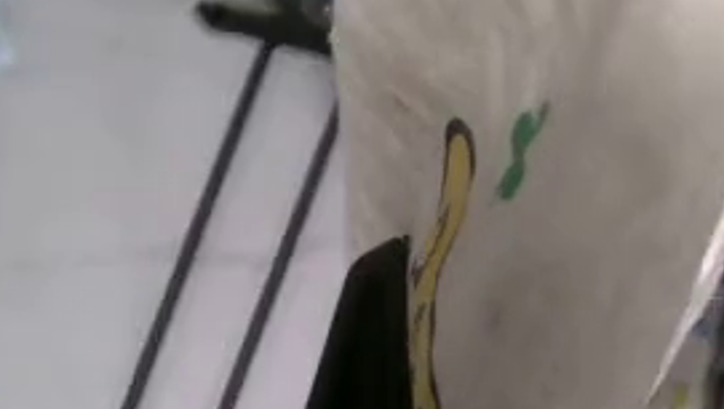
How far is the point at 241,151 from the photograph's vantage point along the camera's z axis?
4.051 ft

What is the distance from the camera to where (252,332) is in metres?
1.153

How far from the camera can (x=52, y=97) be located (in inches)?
54.20

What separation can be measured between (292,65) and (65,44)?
408mm

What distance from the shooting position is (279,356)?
113.5cm

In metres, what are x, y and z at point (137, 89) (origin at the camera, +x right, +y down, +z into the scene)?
(-0.337, -0.169, 1.325)

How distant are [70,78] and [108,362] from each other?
0.458 metres

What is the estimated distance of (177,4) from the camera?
1338mm

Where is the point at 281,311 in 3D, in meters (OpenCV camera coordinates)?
(-0.106, 0.146, 1.151)

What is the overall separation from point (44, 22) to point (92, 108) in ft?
0.620

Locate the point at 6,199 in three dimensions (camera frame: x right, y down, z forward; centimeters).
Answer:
(-55.7, -0.6, 135.6)

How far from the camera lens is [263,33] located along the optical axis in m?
1.234

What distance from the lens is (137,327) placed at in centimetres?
122.1

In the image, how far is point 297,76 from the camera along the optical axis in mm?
1234

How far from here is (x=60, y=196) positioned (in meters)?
1.323
